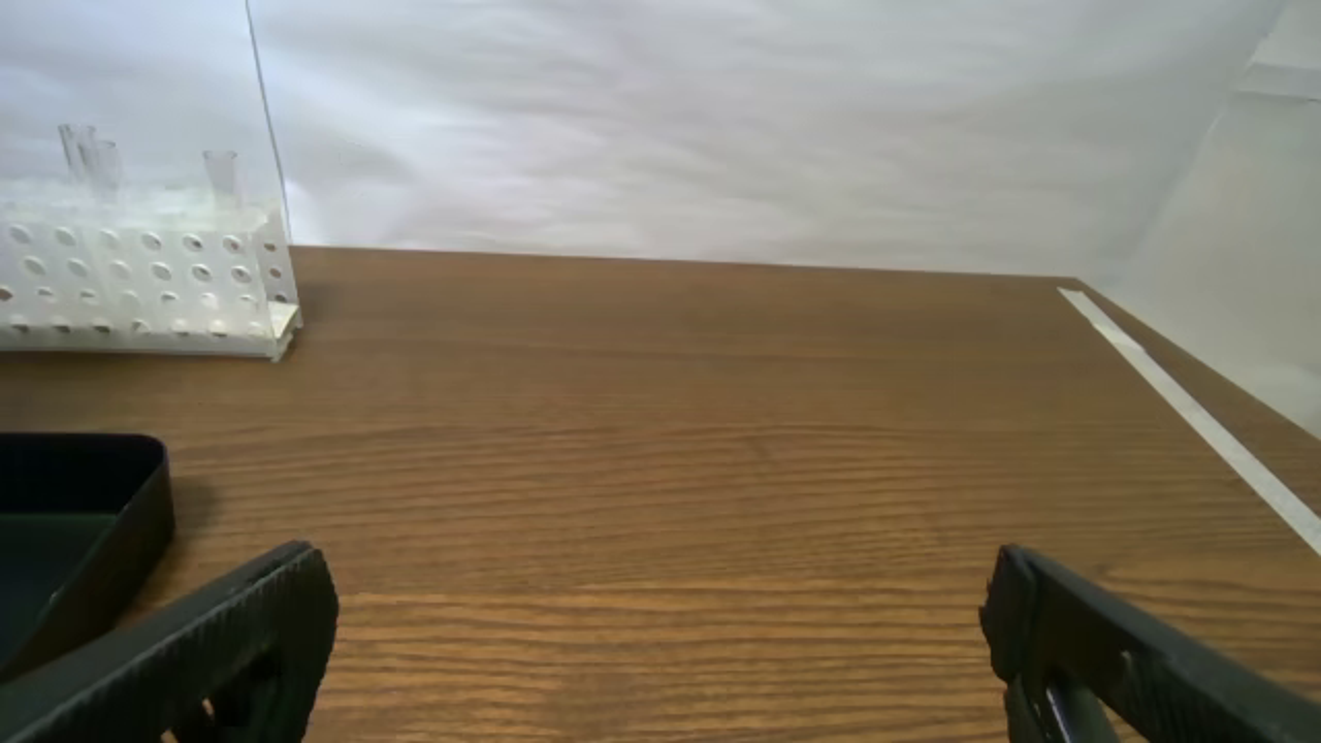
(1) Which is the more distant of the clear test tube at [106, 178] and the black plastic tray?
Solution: The clear test tube
